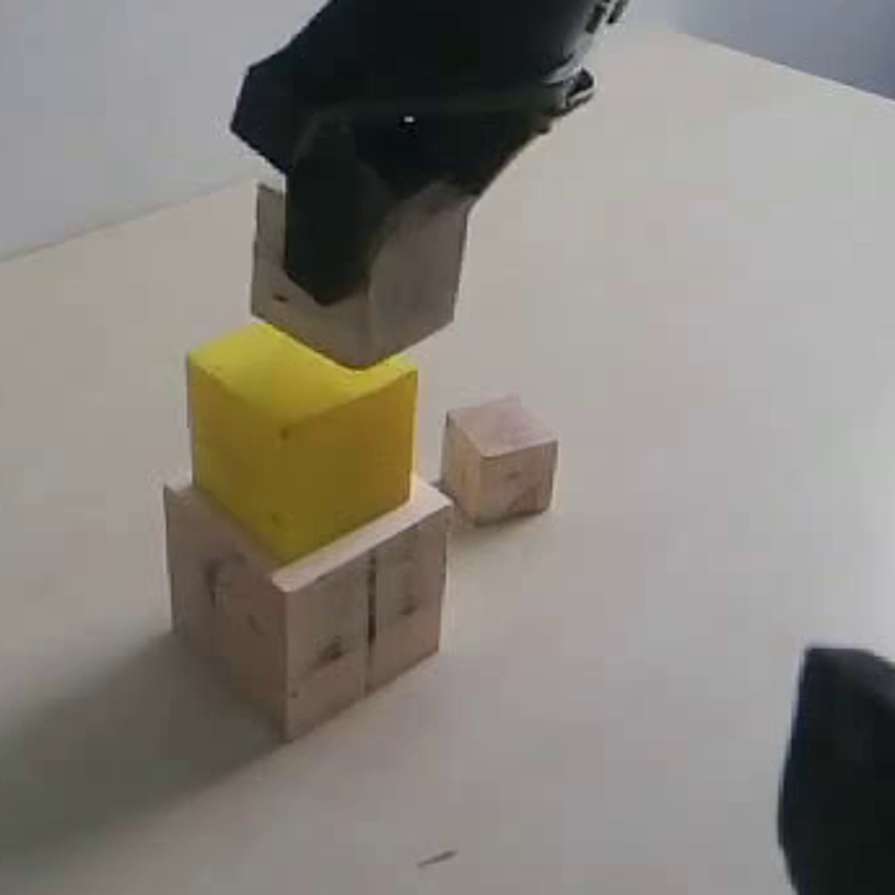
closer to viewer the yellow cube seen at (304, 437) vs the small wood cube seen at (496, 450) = yellow cube
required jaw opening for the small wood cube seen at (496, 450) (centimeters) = 5.3
